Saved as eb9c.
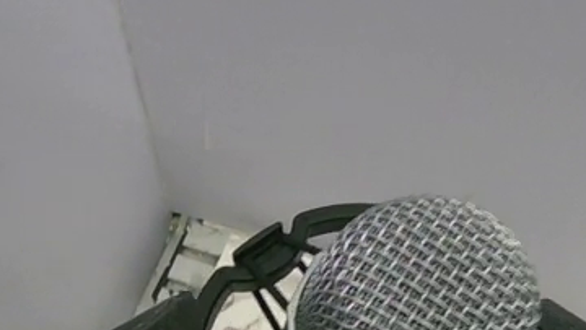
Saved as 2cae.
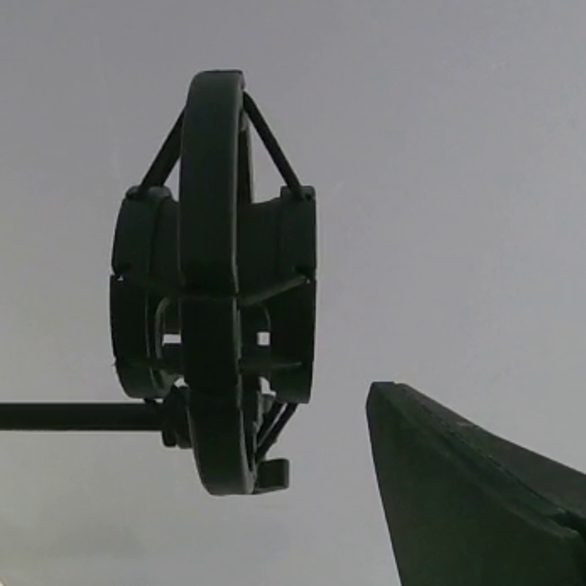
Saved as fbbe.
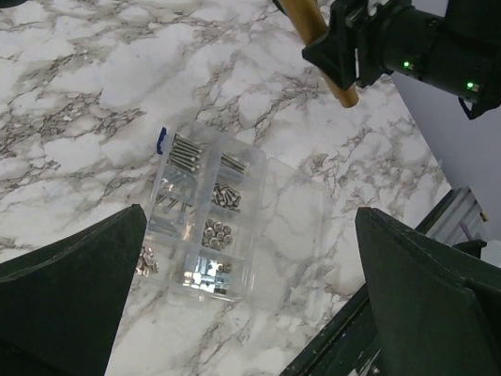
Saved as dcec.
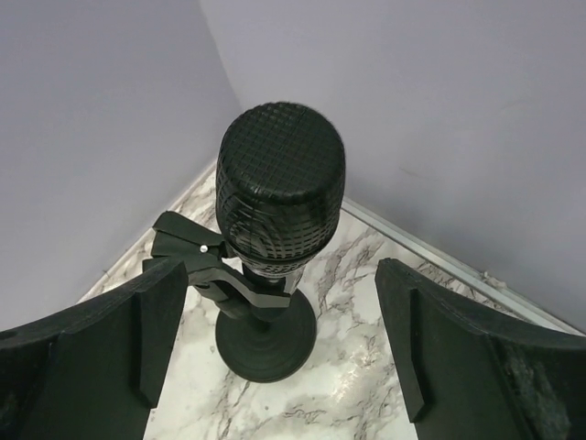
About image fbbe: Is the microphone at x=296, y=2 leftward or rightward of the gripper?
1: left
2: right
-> 2
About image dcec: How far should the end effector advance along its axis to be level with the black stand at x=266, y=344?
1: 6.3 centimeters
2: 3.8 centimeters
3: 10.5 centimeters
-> 1
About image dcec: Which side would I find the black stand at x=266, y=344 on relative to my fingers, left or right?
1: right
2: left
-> 2
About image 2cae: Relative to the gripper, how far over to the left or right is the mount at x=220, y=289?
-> right: 0.9 centimeters
